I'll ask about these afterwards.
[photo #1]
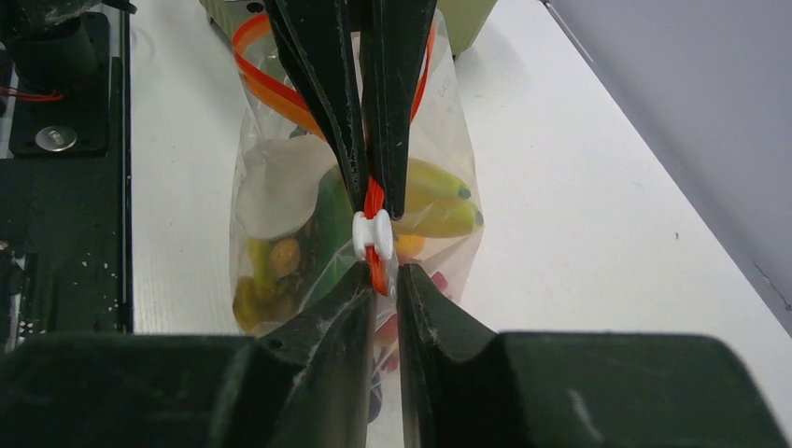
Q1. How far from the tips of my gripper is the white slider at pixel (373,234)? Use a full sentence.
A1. From the end effector fingertips to the white slider at pixel (373,234) it is 28 mm.

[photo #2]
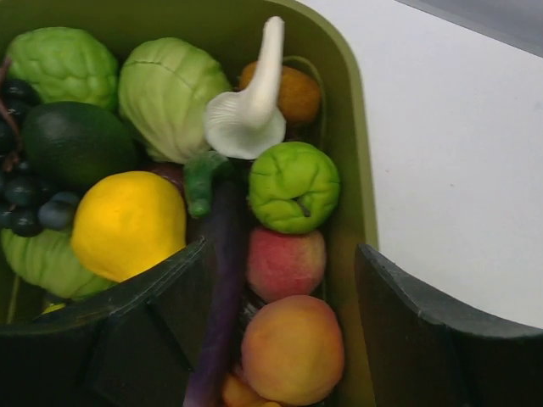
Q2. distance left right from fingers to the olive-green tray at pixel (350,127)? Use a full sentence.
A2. Taken left-right from the claw, the olive-green tray at pixel (350,127) is located 41 mm right.

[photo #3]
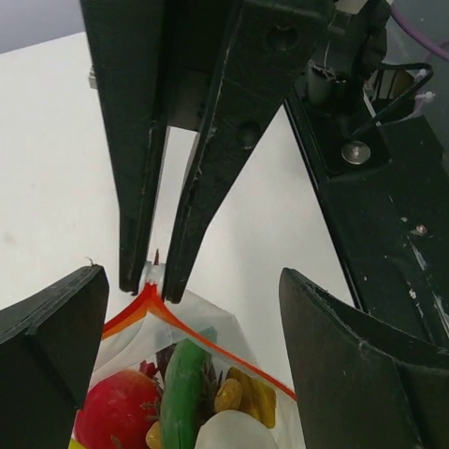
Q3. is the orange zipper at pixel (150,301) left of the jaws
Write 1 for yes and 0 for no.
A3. 1

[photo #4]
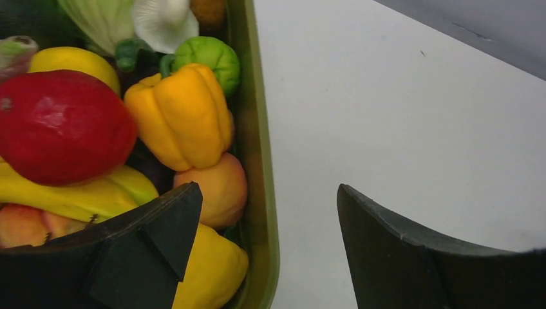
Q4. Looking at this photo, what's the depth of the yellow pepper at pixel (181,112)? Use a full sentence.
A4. From the viewpoint of this photo, the yellow pepper at pixel (181,112) is 199 mm away.

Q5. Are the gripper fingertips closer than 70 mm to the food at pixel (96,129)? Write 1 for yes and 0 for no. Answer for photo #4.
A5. 0

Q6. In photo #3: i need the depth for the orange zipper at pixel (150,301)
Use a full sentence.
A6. The estimated depth of the orange zipper at pixel (150,301) from the camera is 162 mm.

